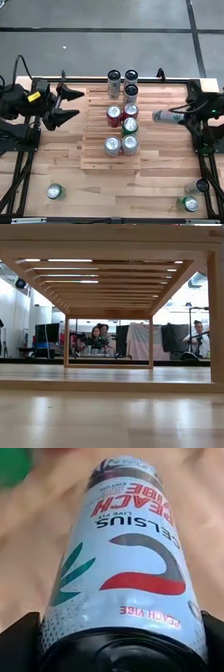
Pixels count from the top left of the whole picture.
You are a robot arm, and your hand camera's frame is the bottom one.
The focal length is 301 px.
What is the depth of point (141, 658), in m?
0.08
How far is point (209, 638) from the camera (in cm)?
9.1
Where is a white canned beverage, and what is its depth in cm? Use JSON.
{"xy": [119, 582], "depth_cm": 9.0}
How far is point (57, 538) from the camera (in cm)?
45.3
